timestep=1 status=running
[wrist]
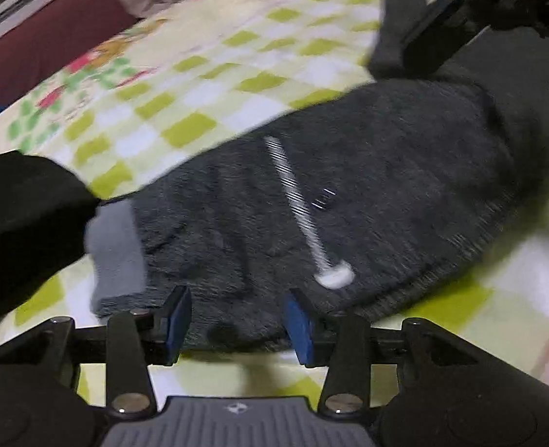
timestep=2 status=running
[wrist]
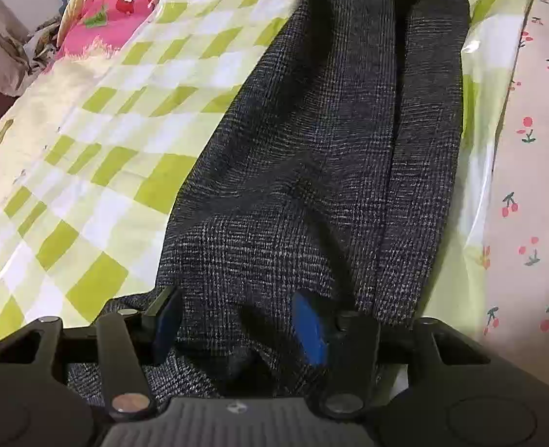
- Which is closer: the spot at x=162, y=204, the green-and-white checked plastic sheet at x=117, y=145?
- the spot at x=162, y=204
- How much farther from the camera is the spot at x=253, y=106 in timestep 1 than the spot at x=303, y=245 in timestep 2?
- 20.7 centimeters
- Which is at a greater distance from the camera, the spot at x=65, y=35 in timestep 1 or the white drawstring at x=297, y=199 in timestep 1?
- the spot at x=65, y=35 in timestep 1
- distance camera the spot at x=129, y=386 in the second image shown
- roughly 6.5 centimeters
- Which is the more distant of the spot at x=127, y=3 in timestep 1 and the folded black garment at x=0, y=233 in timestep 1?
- the spot at x=127, y=3 in timestep 1
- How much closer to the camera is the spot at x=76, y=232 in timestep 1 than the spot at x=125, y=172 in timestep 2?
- 6.9 centimeters
